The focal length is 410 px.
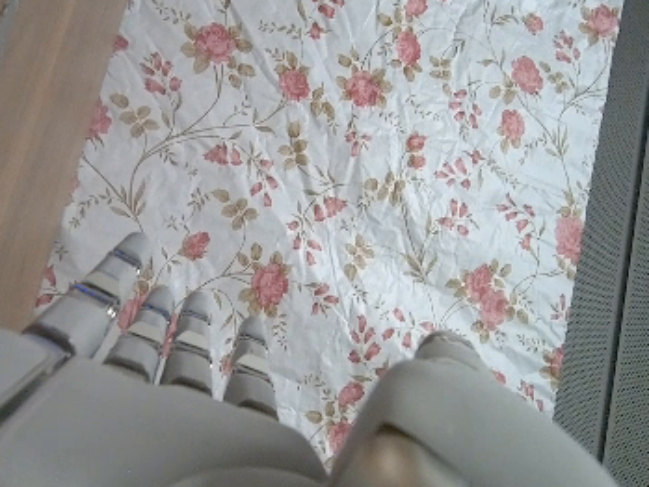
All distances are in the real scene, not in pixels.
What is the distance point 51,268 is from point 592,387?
5.121 feet

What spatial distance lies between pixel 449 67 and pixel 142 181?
524 millimetres

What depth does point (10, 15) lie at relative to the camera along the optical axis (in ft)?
0.844

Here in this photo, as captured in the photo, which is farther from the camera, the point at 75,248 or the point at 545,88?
the point at 545,88

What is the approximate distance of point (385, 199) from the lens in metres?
0.683

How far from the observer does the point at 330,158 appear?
65.3cm

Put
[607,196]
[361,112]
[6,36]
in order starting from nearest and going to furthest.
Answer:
[6,36] → [361,112] → [607,196]

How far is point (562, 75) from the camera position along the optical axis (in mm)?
862

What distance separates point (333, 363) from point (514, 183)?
0.420 metres

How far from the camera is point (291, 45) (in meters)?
0.650

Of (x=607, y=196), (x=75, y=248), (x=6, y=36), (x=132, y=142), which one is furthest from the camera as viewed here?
(x=607, y=196)

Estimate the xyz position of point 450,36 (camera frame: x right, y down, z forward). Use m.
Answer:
(0.190, -0.305, 0.774)

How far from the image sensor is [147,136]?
0.542m

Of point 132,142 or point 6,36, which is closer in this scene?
point 6,36

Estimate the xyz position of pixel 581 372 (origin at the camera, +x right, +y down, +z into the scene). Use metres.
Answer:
(0.766, 0.382, 1.466)

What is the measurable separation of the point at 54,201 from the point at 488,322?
2.152 feet

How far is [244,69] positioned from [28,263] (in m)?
0.390

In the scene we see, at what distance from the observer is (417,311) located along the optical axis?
2.218ft

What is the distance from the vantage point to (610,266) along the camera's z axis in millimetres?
1569

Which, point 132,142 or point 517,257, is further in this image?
point 517,257

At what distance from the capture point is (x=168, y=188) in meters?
0.544

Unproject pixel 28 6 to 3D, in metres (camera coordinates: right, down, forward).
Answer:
(-0.218, -0.163, 0.282)

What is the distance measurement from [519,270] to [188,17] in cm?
63.0
